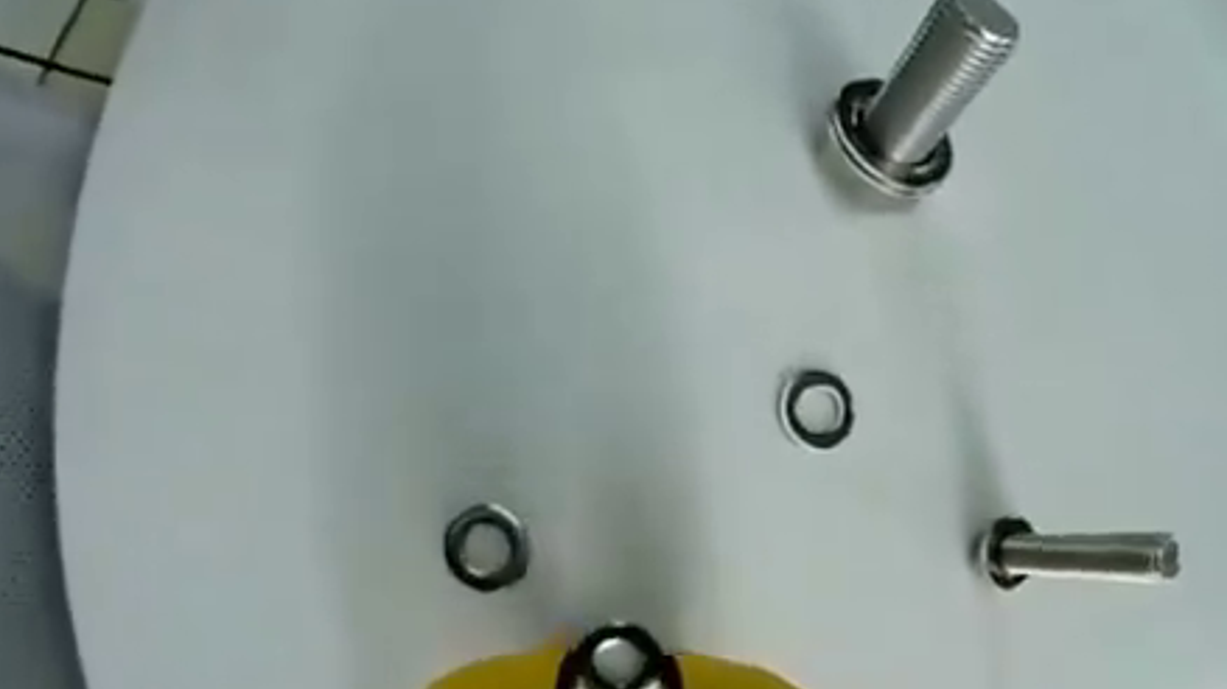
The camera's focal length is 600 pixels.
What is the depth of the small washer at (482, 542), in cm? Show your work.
True size ≈ 1.9 cm
Edges: (457, 517), (518, 578)
Size in pixels = √((518 − 457)² + (578 − 517)²) = 86 px
Distance from the camera = focal length × true size / size in pixels = 600 × 1.9 / 86 = 13.3 cm
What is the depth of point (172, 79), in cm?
15.8
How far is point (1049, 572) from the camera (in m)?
0.10
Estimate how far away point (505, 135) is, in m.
0.15
